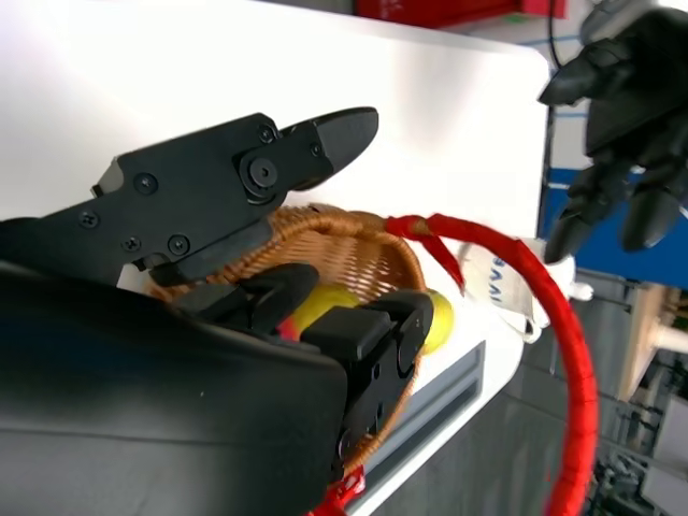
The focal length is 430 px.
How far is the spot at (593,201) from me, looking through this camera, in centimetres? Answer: It's roughly 28.8 cm from the lens.
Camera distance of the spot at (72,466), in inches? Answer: It's about 2.1 in away.
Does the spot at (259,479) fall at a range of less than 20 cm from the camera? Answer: Yep.
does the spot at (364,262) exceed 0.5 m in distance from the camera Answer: Nope.
